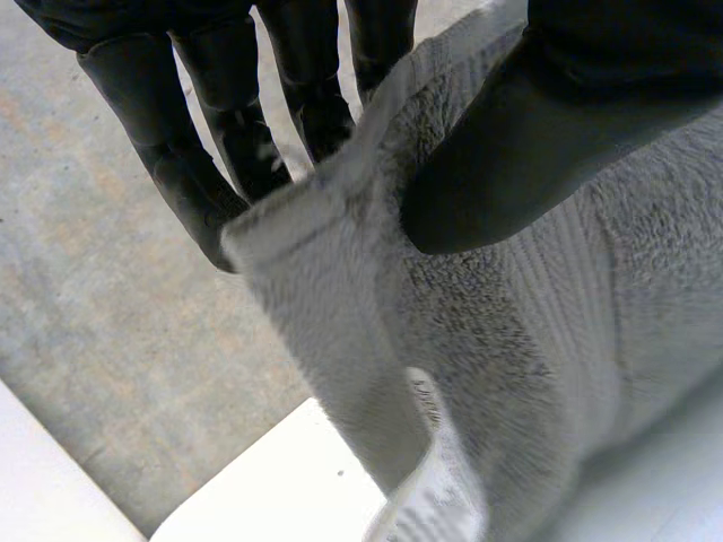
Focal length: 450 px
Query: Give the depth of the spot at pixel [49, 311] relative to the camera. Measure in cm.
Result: Approx. 60.4 centimetres.
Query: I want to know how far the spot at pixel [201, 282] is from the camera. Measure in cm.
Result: Approx. 66.2 centimetres.
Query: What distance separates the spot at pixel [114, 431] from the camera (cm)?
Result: Approx. 62.5 centimetres.
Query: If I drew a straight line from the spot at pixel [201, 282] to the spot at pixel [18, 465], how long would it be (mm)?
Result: Approx. 303 millimetres.
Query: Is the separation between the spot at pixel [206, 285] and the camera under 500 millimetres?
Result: No.
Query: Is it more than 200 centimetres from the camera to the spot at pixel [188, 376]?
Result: No.
